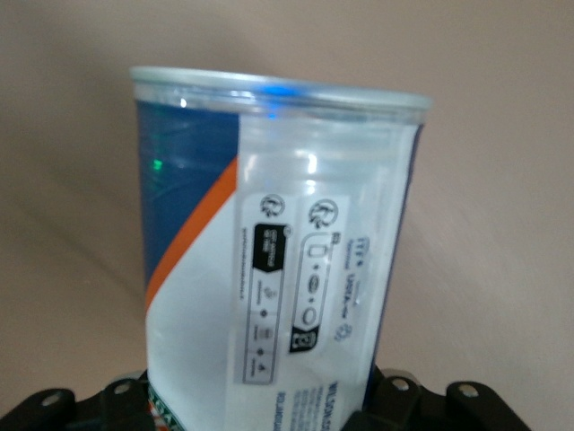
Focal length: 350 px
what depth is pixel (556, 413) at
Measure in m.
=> I'd say 0.263 metres.
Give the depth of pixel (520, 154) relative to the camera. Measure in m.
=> I'd say 0.226 metres.
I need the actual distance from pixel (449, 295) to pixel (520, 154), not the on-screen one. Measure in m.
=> approx 0.107 metres
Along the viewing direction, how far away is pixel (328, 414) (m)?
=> It's 0.095 metres away.
